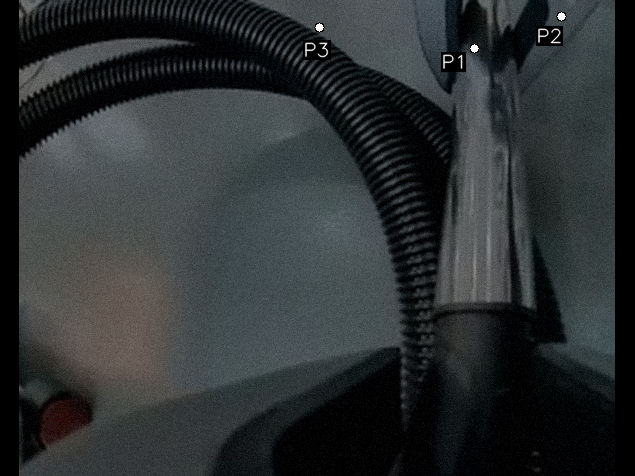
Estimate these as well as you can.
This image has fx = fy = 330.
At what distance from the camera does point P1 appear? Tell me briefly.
About 153 mm.
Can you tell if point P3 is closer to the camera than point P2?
no
